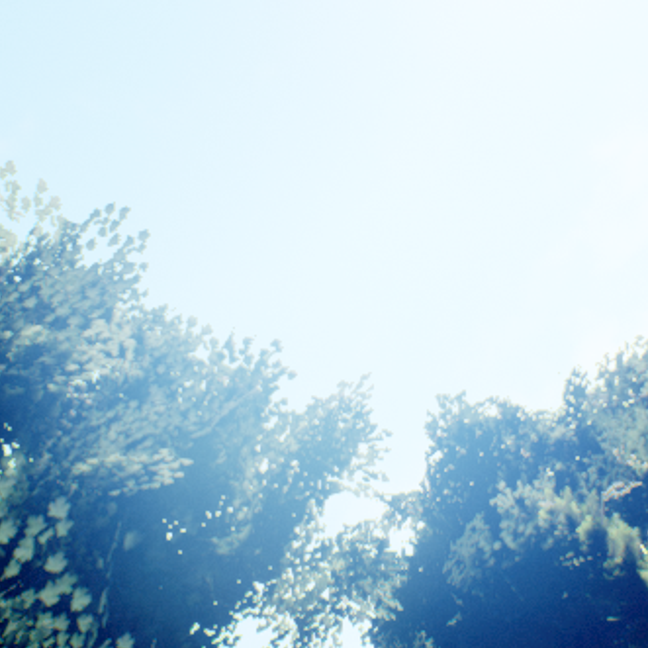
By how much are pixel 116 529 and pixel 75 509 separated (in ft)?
7.18

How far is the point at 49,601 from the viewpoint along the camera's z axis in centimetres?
1608

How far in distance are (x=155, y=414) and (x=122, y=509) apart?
11.3ft

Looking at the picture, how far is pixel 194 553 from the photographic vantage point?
1020 inches

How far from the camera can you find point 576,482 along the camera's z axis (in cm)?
4780

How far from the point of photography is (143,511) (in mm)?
29954

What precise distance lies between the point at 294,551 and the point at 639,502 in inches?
1003

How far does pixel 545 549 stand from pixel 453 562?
5741 millimetres

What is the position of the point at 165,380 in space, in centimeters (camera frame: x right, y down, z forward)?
(-693, 224, 2993)

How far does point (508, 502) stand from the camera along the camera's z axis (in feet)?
144

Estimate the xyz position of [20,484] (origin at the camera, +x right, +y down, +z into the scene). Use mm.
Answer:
(-9818, 4989, 22962)

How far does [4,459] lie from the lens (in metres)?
22.9

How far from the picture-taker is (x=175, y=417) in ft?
87.1

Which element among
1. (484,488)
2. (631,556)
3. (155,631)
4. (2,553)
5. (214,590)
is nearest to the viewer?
(2,553)

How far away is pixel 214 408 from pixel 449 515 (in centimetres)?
2843

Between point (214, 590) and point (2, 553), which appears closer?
point (2, 553)

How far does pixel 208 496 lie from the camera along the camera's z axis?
29.1 metres

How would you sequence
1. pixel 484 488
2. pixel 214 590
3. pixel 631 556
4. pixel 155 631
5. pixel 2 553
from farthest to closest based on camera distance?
pixel 484 488 → pixel 631 556 → pixel 214 590 → pixel 155 631 → pixel 2 553

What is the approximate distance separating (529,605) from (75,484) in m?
31.3

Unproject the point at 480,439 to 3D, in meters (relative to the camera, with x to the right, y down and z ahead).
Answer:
(13.13, 9.00, 52.27)

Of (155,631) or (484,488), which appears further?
(484,488)

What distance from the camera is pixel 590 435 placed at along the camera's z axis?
174 ft
